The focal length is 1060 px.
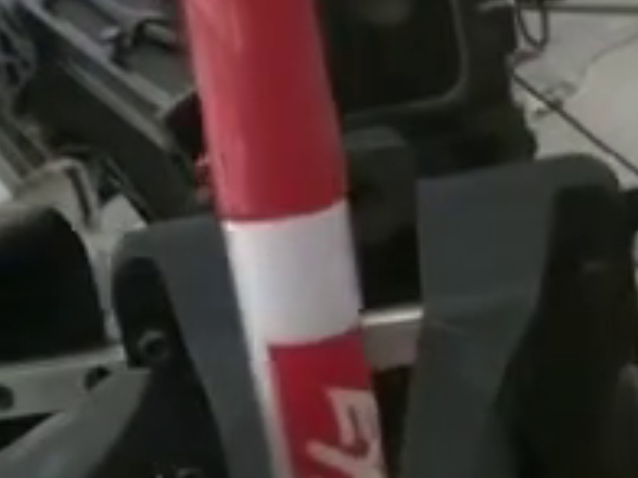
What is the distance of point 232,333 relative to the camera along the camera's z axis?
150 millimetres

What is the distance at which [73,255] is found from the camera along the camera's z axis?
192 millimetres

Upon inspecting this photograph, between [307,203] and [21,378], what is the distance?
4.39 inches

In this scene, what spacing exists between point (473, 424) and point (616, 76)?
3.821 meters

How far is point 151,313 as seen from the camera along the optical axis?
166 millimetres

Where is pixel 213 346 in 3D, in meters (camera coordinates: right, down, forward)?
(-0.015, 0.015, 0.150)

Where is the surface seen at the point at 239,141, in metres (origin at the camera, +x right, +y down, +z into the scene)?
(-0.007, -0.008, 0.092)

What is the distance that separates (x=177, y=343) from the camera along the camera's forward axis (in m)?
0.163

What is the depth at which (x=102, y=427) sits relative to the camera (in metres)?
0.091

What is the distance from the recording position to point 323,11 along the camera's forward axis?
0.186 m

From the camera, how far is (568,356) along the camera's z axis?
0.158 metres

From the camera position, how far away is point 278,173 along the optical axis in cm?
9.2

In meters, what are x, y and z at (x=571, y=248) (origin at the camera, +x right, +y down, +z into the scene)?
(0.037, 0.001, 0.156)

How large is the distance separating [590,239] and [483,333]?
2.7 centimetres

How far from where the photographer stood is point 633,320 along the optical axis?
0.527ft
